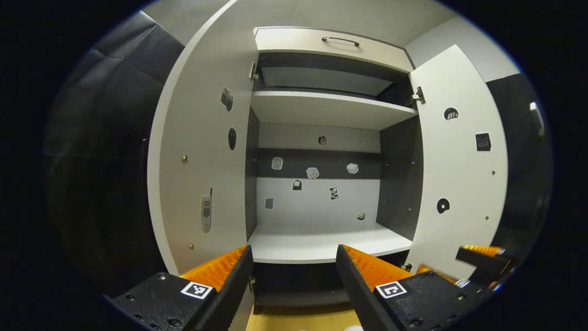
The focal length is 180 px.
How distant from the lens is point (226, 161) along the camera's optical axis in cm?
25.6

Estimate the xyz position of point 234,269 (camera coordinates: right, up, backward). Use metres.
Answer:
(-0.045, -0.089, -0.102)

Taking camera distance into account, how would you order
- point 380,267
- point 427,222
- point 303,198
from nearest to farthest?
point 380,267 → point 427,222 → point 303,198

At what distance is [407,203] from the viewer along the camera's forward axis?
1.447ft

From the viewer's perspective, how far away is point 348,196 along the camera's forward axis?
2.068 feet

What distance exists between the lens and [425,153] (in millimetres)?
370

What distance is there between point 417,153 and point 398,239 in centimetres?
30.4

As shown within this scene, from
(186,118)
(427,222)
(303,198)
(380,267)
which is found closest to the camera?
(380,267)

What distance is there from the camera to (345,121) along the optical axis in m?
0.57

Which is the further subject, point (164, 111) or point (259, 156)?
point (259, 156)

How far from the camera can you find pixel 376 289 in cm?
6.2

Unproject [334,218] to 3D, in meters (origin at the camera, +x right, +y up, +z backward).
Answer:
(0.157, -0.234, -0.624)

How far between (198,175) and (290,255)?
0.34 m

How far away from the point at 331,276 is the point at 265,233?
0.988 ft

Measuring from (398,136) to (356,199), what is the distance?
1.033ft

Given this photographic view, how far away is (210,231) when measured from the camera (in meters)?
0.19

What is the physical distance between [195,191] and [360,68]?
0.57m

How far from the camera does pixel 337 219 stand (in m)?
0.62

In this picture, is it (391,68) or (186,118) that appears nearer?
(186,118)

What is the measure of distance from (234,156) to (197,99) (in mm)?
157

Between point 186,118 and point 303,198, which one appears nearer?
point 186,118

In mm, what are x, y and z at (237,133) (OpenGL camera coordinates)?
(-104, 67, -302)

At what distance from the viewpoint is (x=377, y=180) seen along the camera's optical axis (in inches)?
25.05
